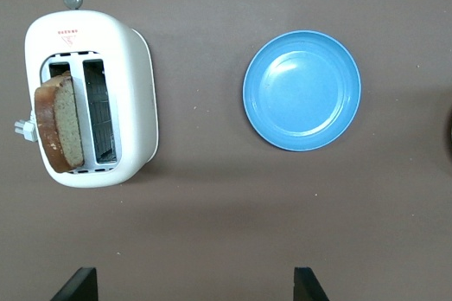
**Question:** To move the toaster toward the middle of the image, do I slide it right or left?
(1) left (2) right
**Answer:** 2

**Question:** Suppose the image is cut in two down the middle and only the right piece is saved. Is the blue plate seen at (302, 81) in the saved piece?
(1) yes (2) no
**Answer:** 1

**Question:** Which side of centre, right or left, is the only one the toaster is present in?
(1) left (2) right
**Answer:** 1

